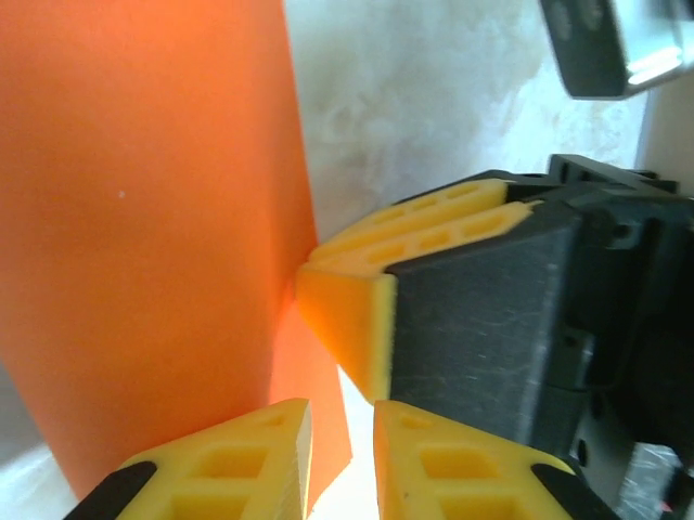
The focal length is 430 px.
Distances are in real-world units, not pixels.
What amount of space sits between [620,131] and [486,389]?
391mm

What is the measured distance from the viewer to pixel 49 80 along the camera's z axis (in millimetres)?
70

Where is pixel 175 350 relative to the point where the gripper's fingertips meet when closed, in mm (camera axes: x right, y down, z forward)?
(-39, -14, 5)

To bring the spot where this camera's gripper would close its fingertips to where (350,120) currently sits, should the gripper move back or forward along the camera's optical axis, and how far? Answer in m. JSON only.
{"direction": "forward", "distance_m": 0.038}

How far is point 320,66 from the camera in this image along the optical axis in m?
0.118

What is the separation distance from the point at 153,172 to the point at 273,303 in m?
0.050

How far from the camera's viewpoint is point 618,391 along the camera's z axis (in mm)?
89

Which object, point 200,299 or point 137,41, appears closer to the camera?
point 137,41

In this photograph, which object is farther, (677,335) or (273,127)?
(273,127)

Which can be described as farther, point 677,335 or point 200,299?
point 200,299

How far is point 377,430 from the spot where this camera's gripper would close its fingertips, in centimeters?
1.1

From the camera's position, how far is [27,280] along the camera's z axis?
0.073 meters

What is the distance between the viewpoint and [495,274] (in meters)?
0.084

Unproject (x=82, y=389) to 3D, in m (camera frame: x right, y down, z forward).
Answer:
(-0.052, 0.025, 0.085)

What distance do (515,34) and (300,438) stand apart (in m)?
0.202

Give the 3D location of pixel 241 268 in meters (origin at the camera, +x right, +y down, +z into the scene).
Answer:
(-0.025, 0.001, 0.109)

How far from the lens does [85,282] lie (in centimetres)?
8.0

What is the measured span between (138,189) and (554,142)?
256mm

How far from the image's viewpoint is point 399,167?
0.506 feet

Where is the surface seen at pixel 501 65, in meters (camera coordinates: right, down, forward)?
(0.073, -0.090, 0.192)

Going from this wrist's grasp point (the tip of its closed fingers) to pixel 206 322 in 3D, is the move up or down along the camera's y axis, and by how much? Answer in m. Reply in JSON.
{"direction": "up", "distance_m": 0.020}

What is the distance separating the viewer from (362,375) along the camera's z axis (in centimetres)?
9.1

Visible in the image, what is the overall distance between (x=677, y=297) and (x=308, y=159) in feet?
0.303

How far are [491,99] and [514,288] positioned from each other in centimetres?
13.9

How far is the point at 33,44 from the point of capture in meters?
0.068
